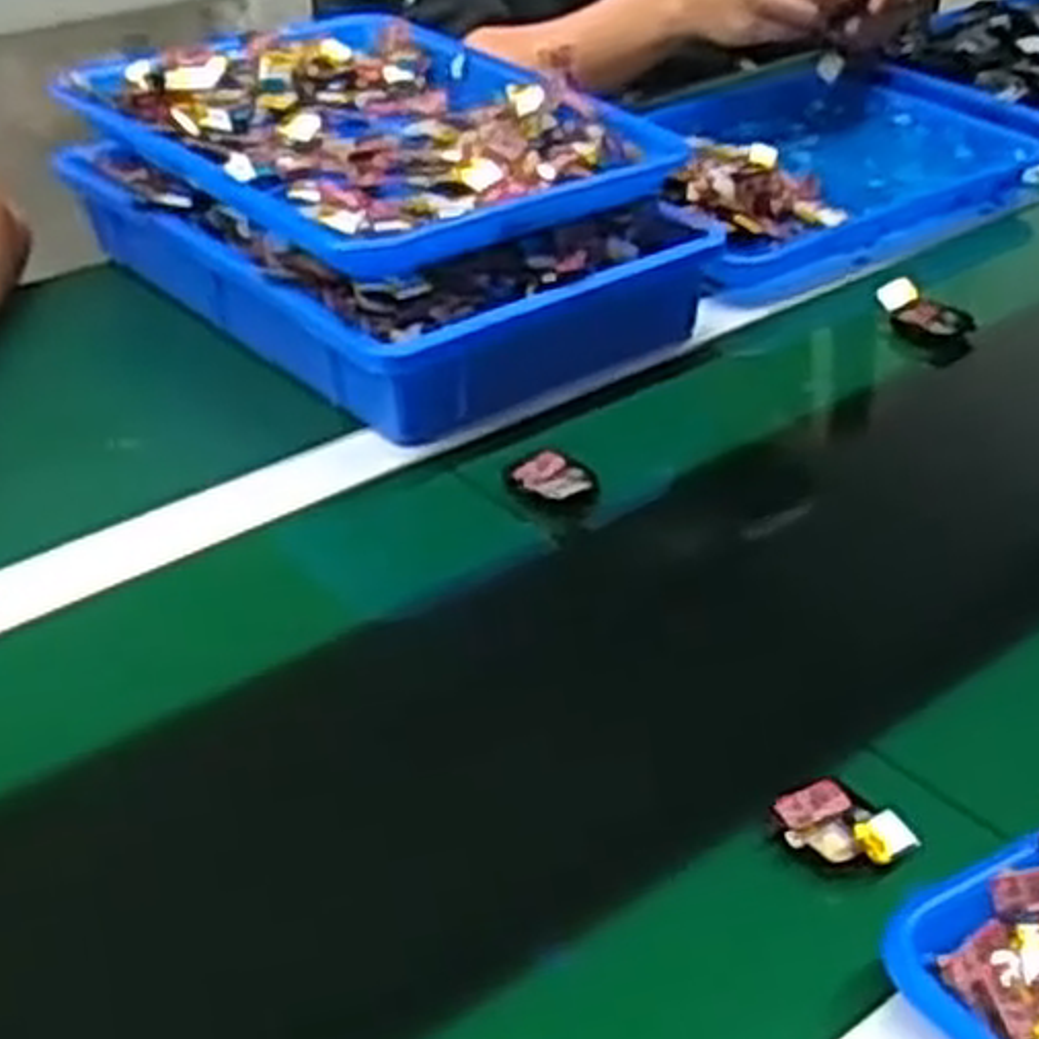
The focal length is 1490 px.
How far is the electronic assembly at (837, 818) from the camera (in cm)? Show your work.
Endpoints: (779, 797), (898, 862)
Physical size: about 5.3 cm
Size in the image = sqrt((898 - 779)^2 + (862 - 797)^2) = 136 px
Distance from the camera = focal length * physical size / size in the image = 1490 * 5.3 / 136 = 58.1 cm
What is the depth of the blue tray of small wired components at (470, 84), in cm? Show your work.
Endpoints: (55, 84), (686, 152)
Physical size: about 37.0 cm
Size in the image = sqrt((686 - 55)^2 + (152 - 84)^2) = 635 px
Distance from the camera = focal length * physical size / size in the image = 1490 * 37.0 / 635 = 86.8 cm
